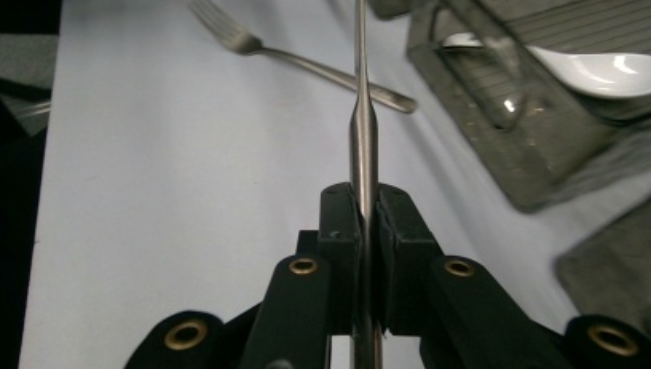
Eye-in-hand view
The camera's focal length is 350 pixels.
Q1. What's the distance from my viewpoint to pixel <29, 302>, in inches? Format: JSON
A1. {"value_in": 7.2}

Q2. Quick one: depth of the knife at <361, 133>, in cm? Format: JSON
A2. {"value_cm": 10.7}

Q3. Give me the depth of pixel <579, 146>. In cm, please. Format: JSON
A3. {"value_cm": 14.3}

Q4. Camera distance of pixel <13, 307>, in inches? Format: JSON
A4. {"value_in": 7.6}

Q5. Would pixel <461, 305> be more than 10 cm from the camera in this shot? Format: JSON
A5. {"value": false}

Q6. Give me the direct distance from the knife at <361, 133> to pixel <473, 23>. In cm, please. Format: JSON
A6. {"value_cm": 11.0}

